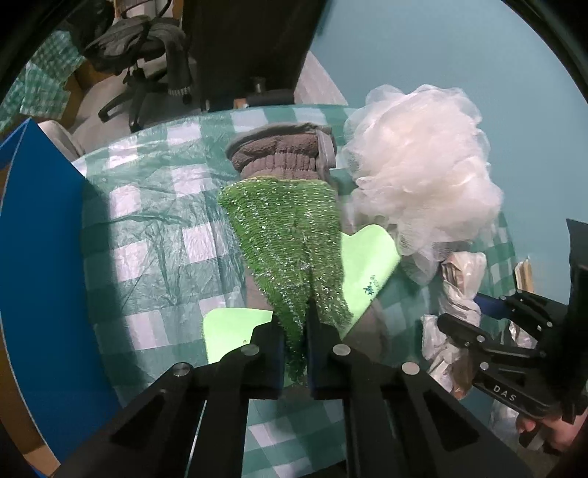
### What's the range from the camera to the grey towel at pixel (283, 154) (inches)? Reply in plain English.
The grey towel at pixel (283, 154) appears at a camera distance of 5.8 inches.

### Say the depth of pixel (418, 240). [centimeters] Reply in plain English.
From the lens, pixel (418, 240) is about 14.8 centimeters away.

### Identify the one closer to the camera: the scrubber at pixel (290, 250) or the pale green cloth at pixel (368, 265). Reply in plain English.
When the scrubber at pixel (290, 250) and the pale green cloth at pixel (368, 265) are compared by distance to the camera, the closer is the scrubber.

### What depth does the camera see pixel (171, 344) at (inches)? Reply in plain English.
Pixel (171, 344) appears at a camera distance of 6.0 inches.

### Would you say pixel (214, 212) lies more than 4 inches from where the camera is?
Yes

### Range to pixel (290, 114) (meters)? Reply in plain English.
Pixel (290, 114) has a depth from the camera of 0.224 meters.

